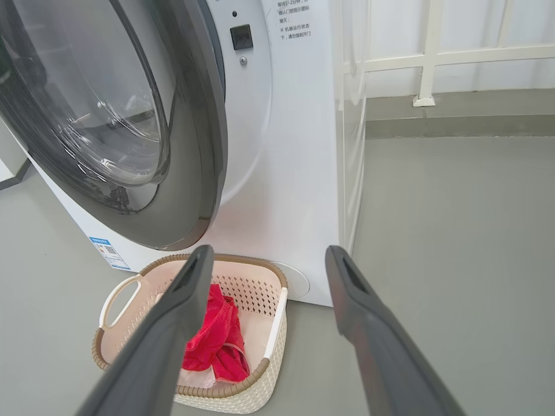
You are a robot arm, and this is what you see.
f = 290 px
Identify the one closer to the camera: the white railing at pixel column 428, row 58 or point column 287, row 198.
point column 287, row 198

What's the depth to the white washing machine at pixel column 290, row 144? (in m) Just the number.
0.340

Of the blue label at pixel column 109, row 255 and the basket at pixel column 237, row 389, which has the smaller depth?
basket

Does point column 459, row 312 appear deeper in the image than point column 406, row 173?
No.

